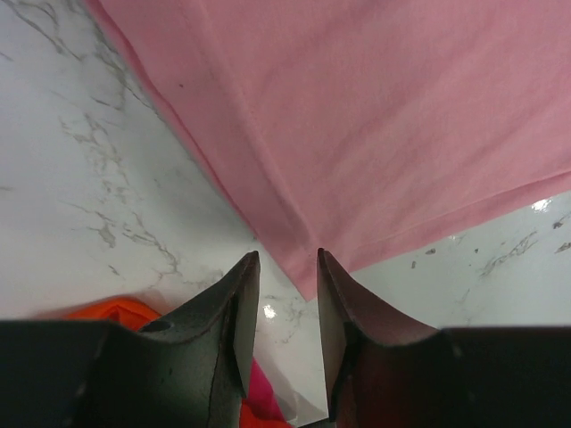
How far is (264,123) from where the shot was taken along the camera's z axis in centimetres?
12.4

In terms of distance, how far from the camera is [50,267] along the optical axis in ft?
0.498

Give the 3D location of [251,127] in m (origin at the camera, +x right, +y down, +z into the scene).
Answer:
(-0.014, -0.031, 0.124)

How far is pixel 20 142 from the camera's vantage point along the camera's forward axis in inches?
4.52

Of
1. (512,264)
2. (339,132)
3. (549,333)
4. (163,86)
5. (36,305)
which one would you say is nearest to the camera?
(549,333)

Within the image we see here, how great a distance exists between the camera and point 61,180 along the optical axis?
0.126m

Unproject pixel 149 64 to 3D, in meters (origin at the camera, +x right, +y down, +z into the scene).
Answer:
(-0.043, -0.046, 0.106)

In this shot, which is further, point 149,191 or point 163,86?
point 149,191

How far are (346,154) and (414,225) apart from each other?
0.189 feet

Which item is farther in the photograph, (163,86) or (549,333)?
(163,86)

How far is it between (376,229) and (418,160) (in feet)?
0.129

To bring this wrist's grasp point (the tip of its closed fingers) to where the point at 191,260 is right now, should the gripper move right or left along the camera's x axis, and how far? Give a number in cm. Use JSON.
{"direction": "left", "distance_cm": 4.4}

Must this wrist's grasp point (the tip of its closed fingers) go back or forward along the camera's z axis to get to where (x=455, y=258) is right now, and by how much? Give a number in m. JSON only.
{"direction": "forward", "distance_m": 0.043}

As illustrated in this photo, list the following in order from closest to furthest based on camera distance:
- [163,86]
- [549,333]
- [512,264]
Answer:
[549,333] → [163,86] → [512,264]

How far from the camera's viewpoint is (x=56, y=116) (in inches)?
4.38

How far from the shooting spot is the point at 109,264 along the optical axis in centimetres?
15.6

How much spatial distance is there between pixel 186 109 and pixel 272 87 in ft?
0.097

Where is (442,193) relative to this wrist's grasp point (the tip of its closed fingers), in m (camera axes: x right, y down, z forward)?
(0.071, -0.029, 0.009)

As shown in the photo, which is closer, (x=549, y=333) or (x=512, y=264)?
(x=549, y=333)

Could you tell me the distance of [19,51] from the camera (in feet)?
0.322

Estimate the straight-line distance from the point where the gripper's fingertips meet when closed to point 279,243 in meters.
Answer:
0.016

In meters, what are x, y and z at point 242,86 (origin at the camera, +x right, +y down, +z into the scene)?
(-0.016, -0.042, 0.114)

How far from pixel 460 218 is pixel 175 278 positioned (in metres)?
0.143

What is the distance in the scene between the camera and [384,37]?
0.363 feet

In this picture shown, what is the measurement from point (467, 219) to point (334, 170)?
80 millimetres

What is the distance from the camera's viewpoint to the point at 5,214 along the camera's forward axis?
13.2cm

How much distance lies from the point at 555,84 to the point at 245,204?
128 mm
